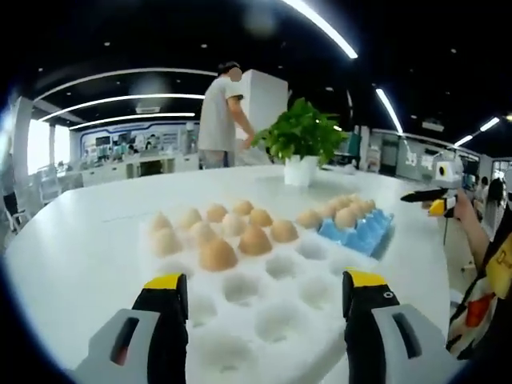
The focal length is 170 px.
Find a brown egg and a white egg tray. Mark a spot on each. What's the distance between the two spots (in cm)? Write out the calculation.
Brown egg: at (283, 231), depth ≈ 22.8 cm
White egg tray: at (266, 323), depth ≈ 10.9 cm
Offset in the image plane ≈ 6.1 cm
Depth offset = 22.8 − 10.9 = 11.9 cm
Straight-line distance = √(offset in the image plane² + depth offset²) = √(6.1² + 11.9²) = 13.4 cm
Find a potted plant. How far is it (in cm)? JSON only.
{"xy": [305, 139], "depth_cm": 56.8}
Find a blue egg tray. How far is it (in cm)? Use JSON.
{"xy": [363, 239], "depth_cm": 23.4}
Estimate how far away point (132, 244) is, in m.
0.226
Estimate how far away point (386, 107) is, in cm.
327.4
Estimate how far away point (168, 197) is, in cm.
48.5
